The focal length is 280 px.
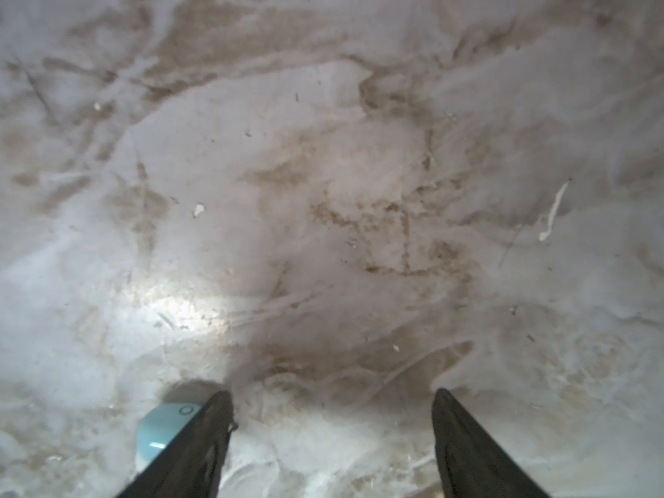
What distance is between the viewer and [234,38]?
7.5 centimetres

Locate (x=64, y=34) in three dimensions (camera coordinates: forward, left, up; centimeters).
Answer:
(7.3, 7.0, 5.3)

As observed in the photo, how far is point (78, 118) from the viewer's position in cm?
7.7

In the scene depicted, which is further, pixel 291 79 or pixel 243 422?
pixel 243 422

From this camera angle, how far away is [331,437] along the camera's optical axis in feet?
0.334

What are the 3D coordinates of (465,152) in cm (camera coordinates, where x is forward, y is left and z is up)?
(8.4, -4.0, 2.7)

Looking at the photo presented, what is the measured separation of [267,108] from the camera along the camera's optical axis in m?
0.079

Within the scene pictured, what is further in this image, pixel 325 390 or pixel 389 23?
pixel 325 390

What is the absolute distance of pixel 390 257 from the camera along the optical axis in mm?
89

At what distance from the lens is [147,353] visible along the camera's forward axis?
9.2cm

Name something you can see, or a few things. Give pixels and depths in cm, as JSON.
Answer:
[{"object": "marble-look tabletop", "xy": [328, 173], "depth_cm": 8.3}]

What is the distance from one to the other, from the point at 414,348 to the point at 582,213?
0.222 ft

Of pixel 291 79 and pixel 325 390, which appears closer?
pixel 291 79

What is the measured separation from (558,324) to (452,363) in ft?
0.127

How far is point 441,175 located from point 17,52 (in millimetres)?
120

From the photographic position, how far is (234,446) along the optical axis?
101 millimetres

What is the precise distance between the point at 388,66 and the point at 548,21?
0.046m

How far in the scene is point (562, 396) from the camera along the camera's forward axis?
103 mm
